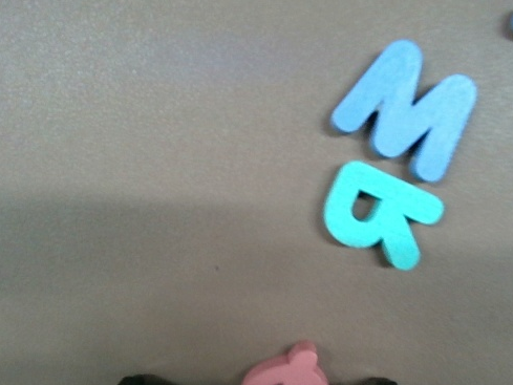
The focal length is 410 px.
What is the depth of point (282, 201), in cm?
13.3
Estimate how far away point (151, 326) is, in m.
0.141
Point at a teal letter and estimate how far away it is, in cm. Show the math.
Location: (378, 214)
Endpoints: (328, 191), (412, 230)
Span in the image = sqrt((412 - 328)**2 + (230 - 191)**2) = 93 px
True span ~ 2.9 cm
Distance from the camera = focal length * true span / span in the image = 410 * 2.9 / 93 = 12.8 cm
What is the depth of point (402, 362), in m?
0.142
